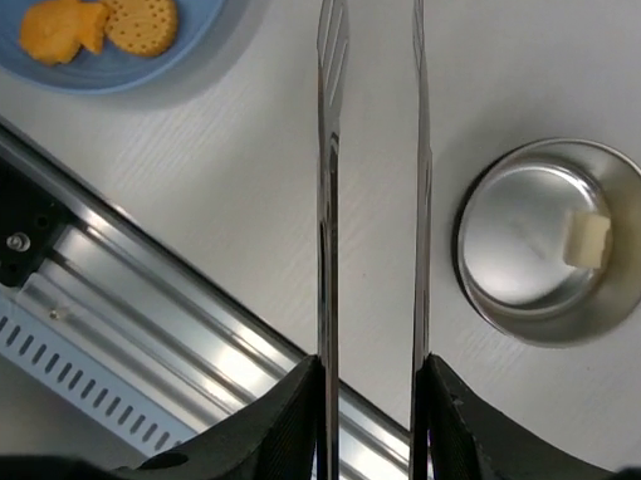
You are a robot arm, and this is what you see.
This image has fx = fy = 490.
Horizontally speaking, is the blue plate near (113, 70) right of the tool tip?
No

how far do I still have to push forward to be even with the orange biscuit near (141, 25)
24.0 centimeters along the approach axis.

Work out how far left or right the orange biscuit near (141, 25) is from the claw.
From here, 14.5 centimeters left.

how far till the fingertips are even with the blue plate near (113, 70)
It's 23.4 centimeters.

